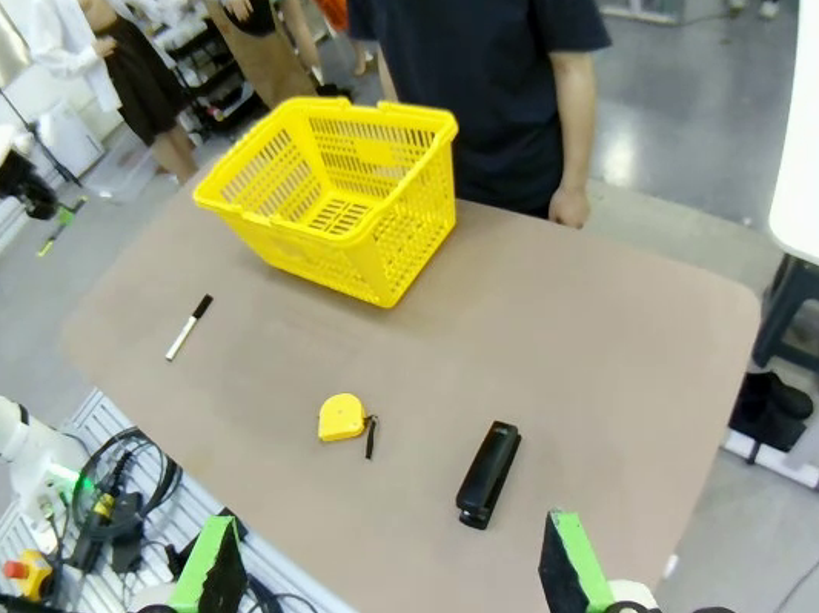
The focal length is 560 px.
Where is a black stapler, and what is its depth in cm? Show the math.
Pixel: (480, 492)
Opposite edges: (466, 525), (505, 425)
Size in the image = √((505 - 466)² + (525 - 425)²) = 107 px
True size ≈ 11.9 cm
Depth = focal length · true size / size in the image = 560 · 11.9 / 107 = 62.3 cm
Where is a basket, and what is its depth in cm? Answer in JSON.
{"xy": [335, 189], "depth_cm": 97.4}
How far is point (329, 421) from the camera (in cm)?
70.6
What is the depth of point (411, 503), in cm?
63.6
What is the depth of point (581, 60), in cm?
78.9
